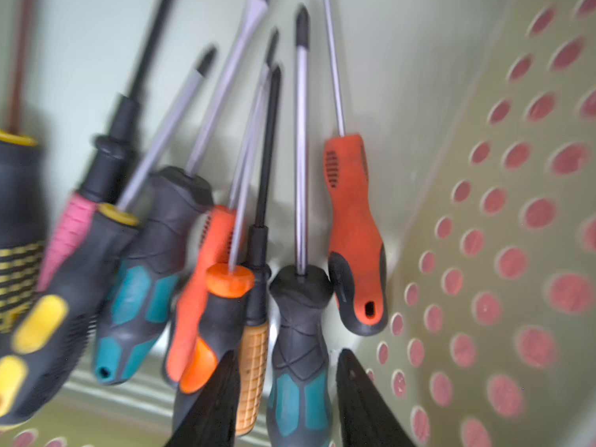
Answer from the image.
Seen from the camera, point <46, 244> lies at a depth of 128 millimeters.
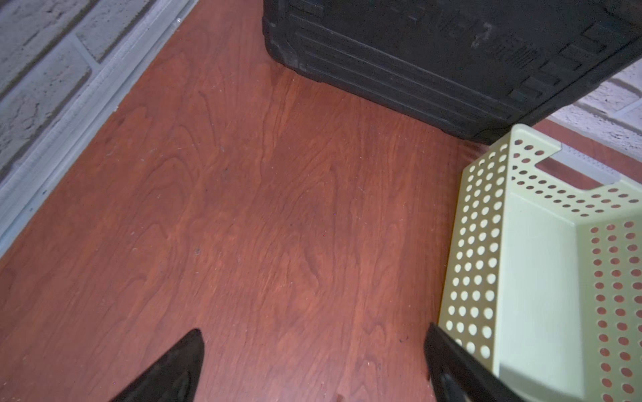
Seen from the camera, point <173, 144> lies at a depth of 267 millimeters.
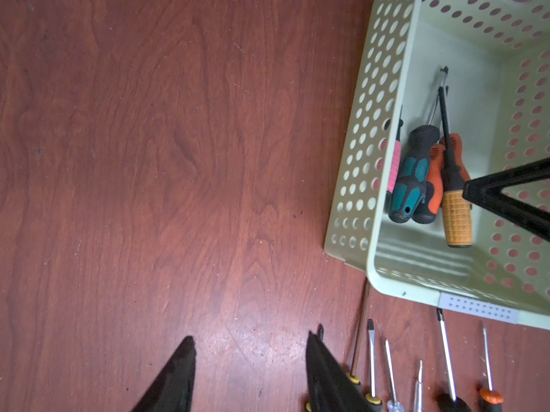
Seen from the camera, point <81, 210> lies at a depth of 189 millimeters.
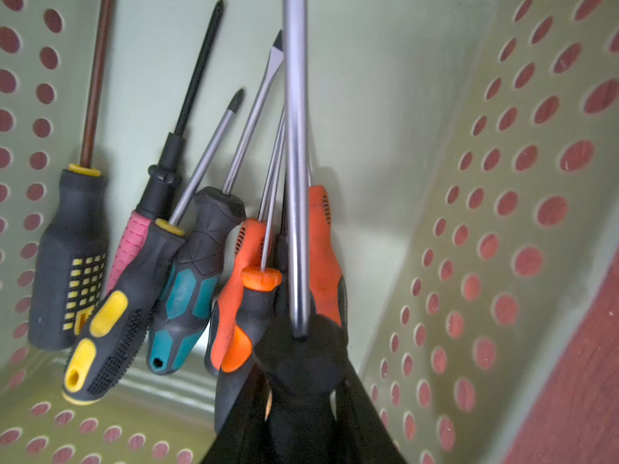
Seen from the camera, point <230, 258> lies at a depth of 150 millimeters.
